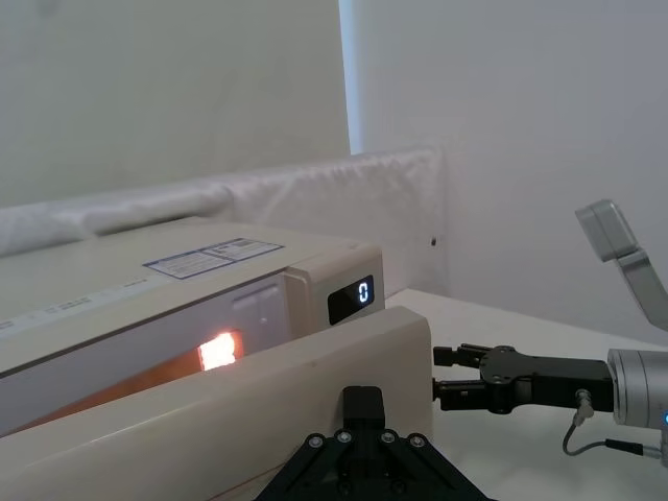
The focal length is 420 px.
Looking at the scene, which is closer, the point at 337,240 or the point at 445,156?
the point at 337,240

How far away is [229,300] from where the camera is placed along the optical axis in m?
0.25

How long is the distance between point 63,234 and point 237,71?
0.42m

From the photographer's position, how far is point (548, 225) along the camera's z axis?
79.3cm

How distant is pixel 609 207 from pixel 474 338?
39.9 centimetres

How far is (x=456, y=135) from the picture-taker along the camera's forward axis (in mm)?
857

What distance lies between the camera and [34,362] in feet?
0.57

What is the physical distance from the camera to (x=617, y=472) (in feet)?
1.29

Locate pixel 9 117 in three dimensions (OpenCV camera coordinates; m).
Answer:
(-0.371, -0.151, 0.464)

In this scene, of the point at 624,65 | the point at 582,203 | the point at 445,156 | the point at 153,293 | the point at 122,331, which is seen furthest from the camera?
the point at 445,156

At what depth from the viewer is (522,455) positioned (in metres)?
0.42

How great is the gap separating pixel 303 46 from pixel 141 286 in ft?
2.29

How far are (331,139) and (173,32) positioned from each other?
0.40 meters

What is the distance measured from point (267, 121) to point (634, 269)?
25.08 inches

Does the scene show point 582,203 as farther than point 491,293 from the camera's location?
No

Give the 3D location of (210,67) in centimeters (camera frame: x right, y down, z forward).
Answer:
(-20.3, -29.2, 65.5)

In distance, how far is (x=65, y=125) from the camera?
0.51 metres

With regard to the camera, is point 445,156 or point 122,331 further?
point 445,156

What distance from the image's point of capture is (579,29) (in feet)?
2.23

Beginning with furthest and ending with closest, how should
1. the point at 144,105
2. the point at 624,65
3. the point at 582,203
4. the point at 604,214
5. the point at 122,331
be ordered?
the point at 582,203 > the point at 624,65 > the point at 144,105 > the point at 604,214 > the point at 122,331

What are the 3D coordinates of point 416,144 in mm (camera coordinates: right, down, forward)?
(175, -235, 917)

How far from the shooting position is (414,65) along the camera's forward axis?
0.87m

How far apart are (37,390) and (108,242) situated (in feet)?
0.85
